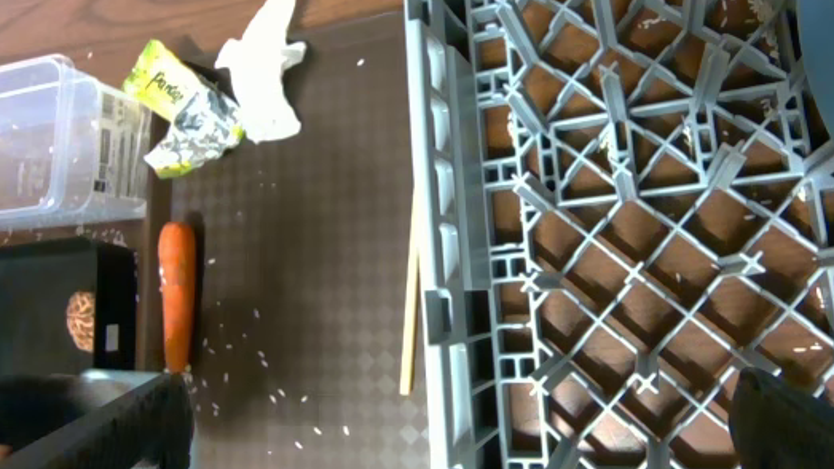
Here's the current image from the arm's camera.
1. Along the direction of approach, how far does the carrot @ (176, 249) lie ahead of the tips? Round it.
32 cm.
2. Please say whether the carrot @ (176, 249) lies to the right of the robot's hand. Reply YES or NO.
NO.
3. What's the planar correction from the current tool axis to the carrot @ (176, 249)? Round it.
25 cm to the left, 13 cm down.
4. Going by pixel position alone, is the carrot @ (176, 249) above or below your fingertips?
Above.
